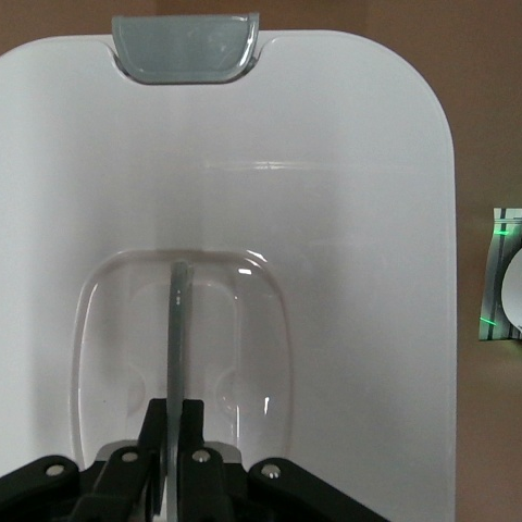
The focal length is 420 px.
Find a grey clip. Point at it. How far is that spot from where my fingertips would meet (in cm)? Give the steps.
Where the fingertips would meet: pixel (174, 425), depth ≈ 16.4 cm
Grey clip: pixel (162, 49), depth ≈ 17.9 cm
Forward = object depth - fingertip depth = 17.9 - 16.4 = 1.5 cm
Right of the fingertips ≈ -0.6 cm
Down from the fingertips ≈ -15.5 cm
Distance = √(forward² + right² + down²) = √(1.5² + (-0.6)² + (-15.5)²) = 15.6 cm
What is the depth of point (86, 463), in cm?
19.2
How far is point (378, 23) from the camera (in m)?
0.486
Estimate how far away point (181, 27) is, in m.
0.177
